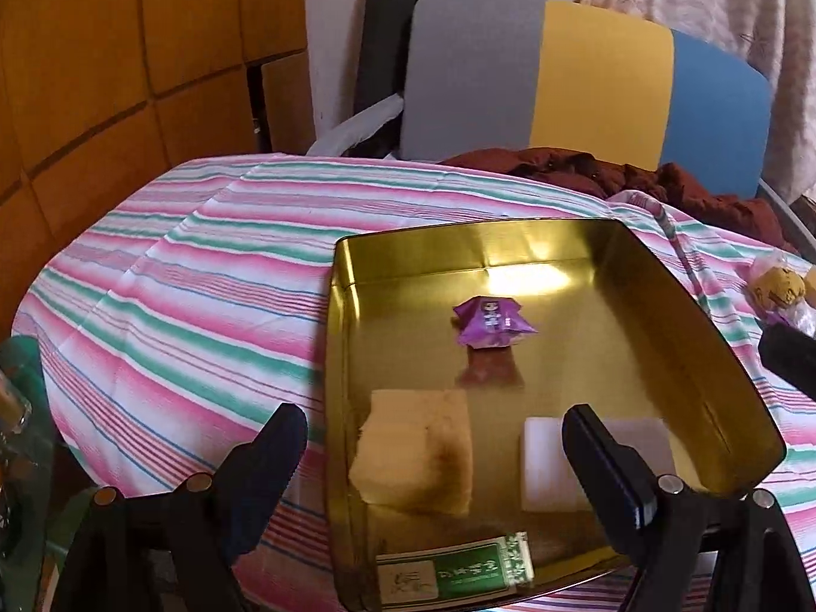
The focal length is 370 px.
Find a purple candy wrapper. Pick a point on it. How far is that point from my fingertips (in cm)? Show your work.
Where the fingertips would meet: pixel (433, 399), depth ≈ 13.1 cm
Purple candy wrapper: pixel (493, 323), depth ≈ 25.1 cm
Forward = object depth - fingertip depth = 25.1 - 13.1 = 12.0 cm
Right of the fingertips ≈ 4.1 cm
Down from the fingertips ≈ -2.1 cm
Distance = sqrt(forward^2 + right^2 + down^2) = sqrt(12.0^2 + 4.1^2 + (-2.1)^2) = 12.9 cm
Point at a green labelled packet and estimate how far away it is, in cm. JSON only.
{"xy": [454, 574], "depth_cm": 13.1}
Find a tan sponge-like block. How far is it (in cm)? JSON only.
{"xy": [416, 459], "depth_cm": 17.2}
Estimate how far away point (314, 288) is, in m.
0.327
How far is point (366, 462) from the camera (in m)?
0.167
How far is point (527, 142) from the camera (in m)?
0.915
